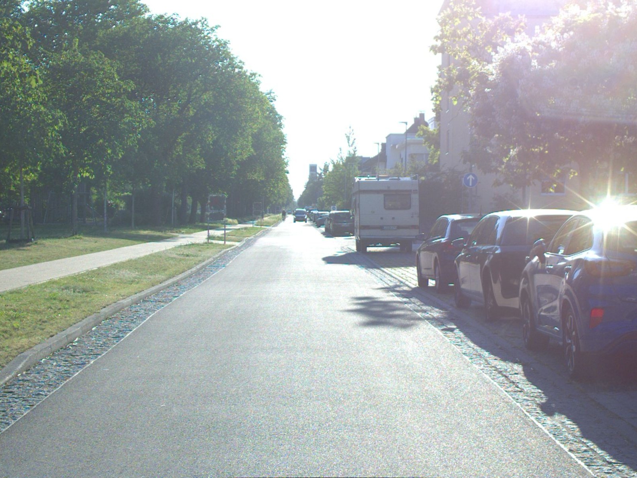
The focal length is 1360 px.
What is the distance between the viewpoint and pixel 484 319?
1867cm

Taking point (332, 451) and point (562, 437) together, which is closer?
point (332, 451)

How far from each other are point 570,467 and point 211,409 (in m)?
3.01

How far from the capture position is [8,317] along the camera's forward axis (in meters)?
16.9

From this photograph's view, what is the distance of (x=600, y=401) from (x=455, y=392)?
119 cm

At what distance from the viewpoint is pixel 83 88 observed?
168 ft

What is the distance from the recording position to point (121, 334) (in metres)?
16.5

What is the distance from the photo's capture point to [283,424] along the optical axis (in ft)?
31.9

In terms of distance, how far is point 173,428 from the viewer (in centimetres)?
954

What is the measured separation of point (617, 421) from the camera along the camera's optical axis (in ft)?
33.3

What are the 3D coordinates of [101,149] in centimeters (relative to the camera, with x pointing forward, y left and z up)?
(5098, 811, 334)

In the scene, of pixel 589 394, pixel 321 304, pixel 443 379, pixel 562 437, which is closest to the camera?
pixel 562 437

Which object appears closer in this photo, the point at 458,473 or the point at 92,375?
the point at 458,473

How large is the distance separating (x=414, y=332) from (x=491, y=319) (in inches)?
86.6

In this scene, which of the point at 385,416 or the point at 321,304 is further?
the point at 321,304

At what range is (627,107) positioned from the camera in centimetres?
2902

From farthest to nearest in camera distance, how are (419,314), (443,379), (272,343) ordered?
(419,314) → (272,343) → (443,379)

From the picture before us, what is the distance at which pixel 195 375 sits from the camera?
12428 mm

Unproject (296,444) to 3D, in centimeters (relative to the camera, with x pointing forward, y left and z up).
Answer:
(886, 14, -132)

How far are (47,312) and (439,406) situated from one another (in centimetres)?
884

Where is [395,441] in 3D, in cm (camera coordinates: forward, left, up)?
(908, -51, -133)

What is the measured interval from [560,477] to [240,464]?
1.89m

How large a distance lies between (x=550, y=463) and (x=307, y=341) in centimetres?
694
